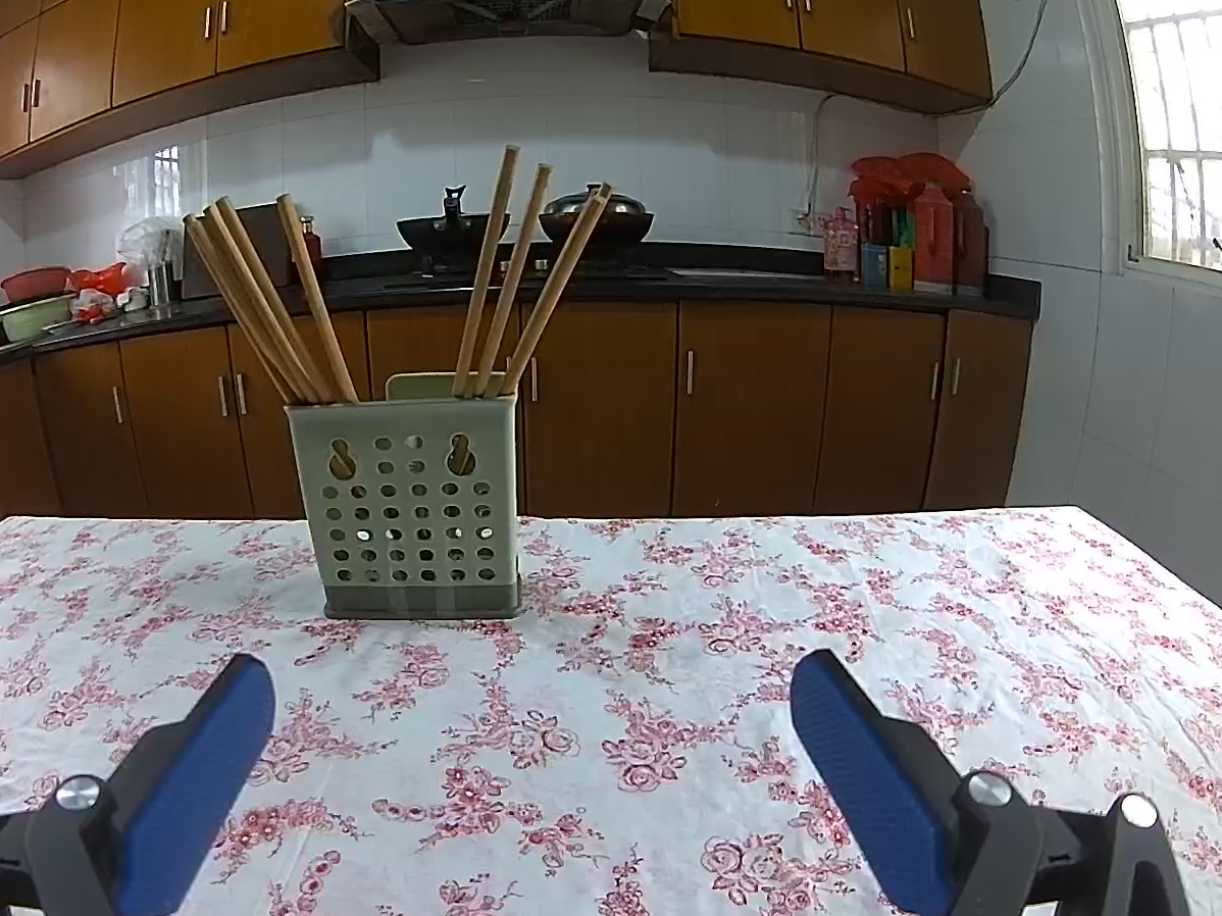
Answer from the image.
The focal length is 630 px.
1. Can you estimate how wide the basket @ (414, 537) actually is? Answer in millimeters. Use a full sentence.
Width-wise, the basket @ (414, 537) comes in at 126 mm.
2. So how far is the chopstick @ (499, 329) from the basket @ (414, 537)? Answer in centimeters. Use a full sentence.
The chopstick @ (499, 329) and the basket @ (414, 537) sit about 13.5 cm from each other.
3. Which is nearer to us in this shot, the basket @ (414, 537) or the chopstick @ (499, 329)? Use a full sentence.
In this photo, of the basket @ (414, 537) and the chopstick @ (499, 329), the one closer to the camera is the chopstick.
